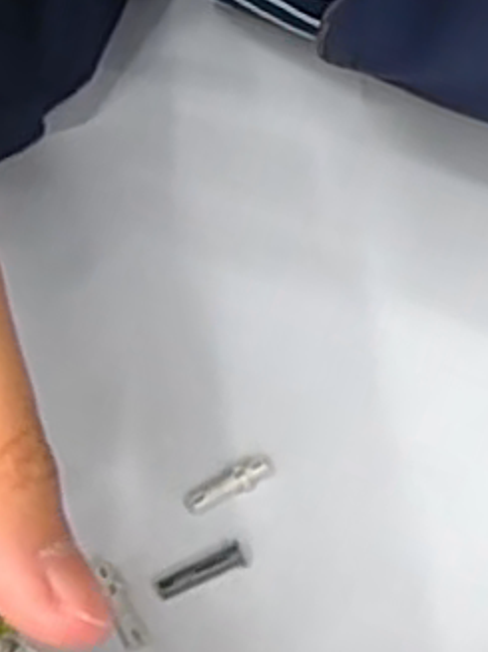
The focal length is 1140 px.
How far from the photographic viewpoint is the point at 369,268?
0.29 m

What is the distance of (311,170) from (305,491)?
0.10 metres

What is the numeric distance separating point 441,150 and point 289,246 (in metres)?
0.05

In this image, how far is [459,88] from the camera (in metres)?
0.27

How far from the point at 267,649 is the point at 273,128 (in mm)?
150

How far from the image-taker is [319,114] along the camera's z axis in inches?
12.70

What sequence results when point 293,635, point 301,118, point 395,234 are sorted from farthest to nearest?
point 301,118 → point 395,234 → point 293,635

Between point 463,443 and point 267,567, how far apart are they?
0.05 metres

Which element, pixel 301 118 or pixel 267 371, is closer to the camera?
pixel 267 371

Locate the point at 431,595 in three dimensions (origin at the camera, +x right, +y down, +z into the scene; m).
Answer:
(0.038, 0.054, 0.238)

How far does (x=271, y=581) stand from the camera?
24.1 cm

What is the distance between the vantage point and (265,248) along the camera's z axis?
0.29 metres

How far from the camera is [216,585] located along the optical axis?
9.44 inches

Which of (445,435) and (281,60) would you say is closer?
(445,435)

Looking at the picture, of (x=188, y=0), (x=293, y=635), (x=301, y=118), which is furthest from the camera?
(x=188, y=0)

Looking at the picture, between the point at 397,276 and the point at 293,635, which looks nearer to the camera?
the point at 293,635

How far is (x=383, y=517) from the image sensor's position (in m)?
0.25

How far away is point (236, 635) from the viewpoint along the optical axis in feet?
0.77

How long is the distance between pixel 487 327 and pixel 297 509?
0.06 metres

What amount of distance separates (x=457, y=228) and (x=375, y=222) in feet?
0.07

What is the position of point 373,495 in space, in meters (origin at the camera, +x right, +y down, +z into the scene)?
(0.028, 0.036, 0.251)

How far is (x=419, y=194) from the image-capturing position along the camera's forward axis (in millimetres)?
300

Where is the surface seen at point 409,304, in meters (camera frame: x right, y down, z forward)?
(0.040, -0.006, 0.279)
